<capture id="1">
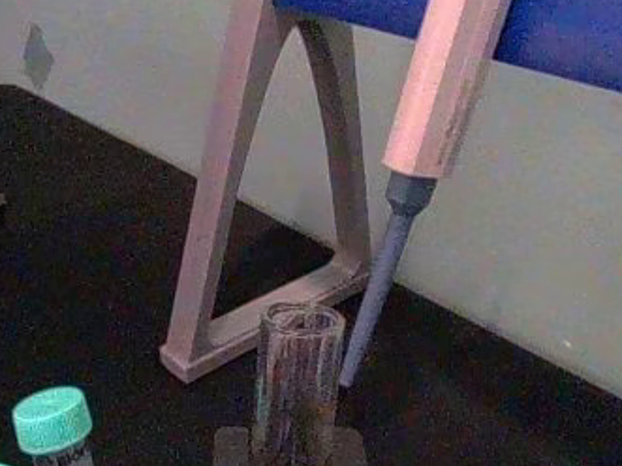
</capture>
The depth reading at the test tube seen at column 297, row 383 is 14.0 cm.
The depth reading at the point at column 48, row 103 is 80.5 cm.
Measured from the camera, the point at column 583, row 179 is 41.0 cm away.
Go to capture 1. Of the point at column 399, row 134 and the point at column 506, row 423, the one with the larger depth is the point at column 506, row 423.
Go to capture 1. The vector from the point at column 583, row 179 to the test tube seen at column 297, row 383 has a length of 31.3 cm.
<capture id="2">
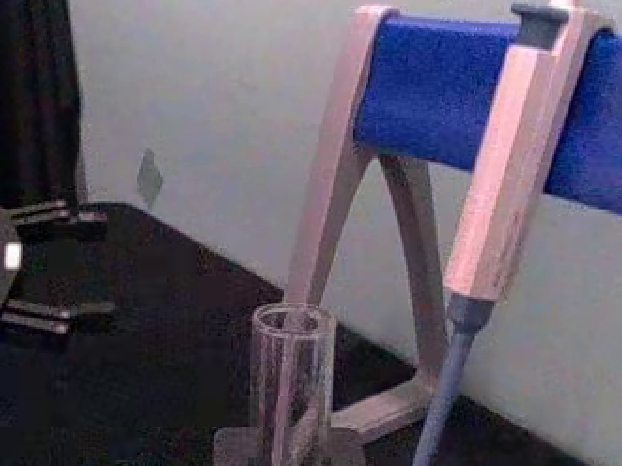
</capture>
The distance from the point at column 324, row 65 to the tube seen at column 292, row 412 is 49.6 cm.
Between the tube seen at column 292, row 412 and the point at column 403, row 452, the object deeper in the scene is the point at column 403, row 452.
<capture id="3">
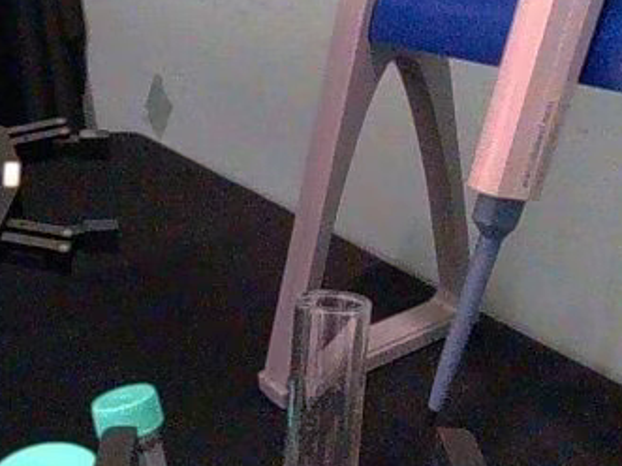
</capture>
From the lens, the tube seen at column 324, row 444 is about 15.8 cm away.
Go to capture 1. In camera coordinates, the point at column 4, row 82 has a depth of 88.4 cm.
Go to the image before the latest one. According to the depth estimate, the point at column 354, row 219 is 61.4 cm from the camera.
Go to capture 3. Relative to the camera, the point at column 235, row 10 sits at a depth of 69.1 cm.
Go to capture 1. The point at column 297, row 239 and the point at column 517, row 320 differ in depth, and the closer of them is the point at column 517, row 320.
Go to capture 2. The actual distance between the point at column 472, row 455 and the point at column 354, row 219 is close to 21.5 cm.
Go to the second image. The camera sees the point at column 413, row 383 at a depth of 53.2 cm.
